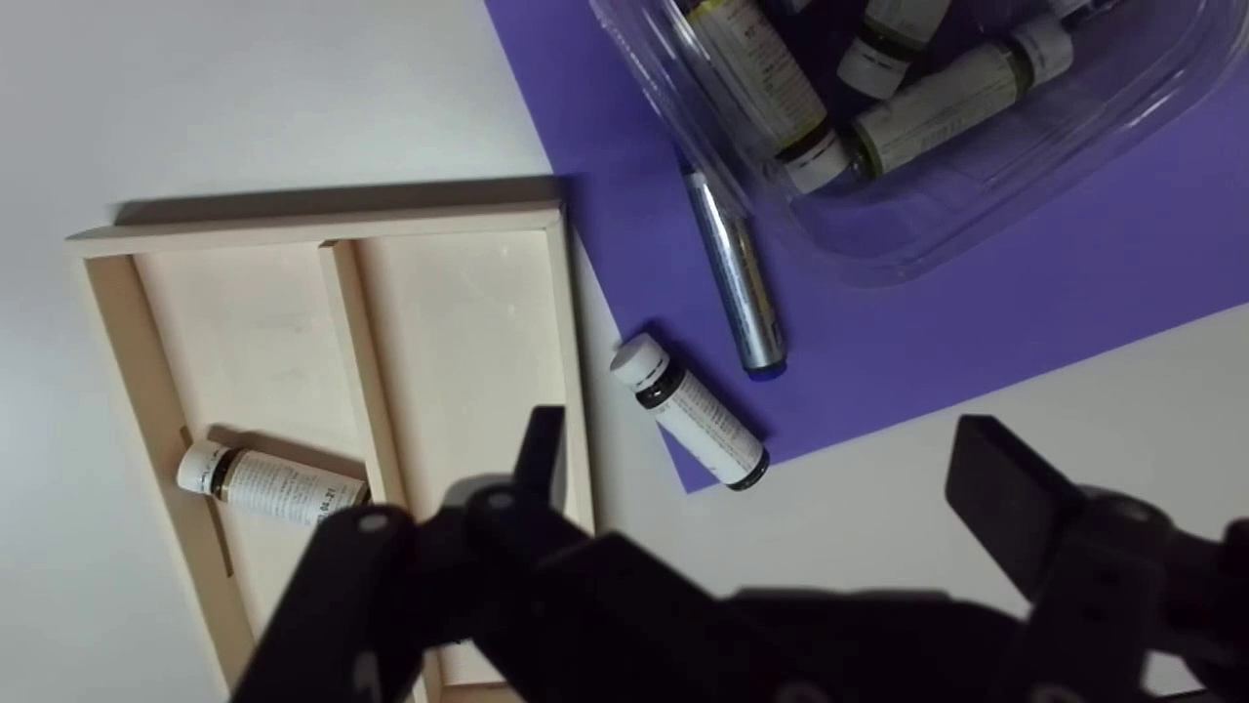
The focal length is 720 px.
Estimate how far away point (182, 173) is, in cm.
27.1
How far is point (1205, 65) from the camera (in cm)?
23.7
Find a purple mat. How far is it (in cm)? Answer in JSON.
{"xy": [977, 341], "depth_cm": 30.7}
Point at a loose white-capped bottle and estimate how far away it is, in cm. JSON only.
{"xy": [703, 425], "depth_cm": 29.1}
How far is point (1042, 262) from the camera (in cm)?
29.4
